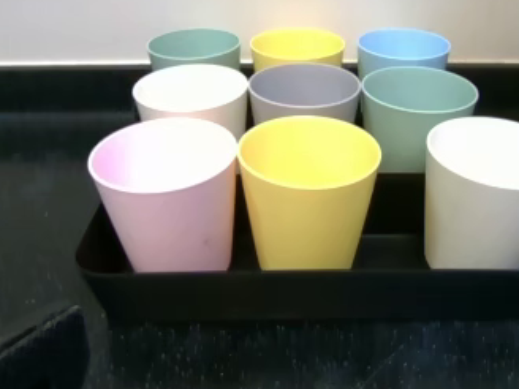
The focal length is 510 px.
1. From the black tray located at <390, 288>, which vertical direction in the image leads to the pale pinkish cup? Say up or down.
up
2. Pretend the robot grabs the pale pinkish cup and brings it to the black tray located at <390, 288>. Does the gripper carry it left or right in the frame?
right
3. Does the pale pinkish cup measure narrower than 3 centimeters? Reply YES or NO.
NO
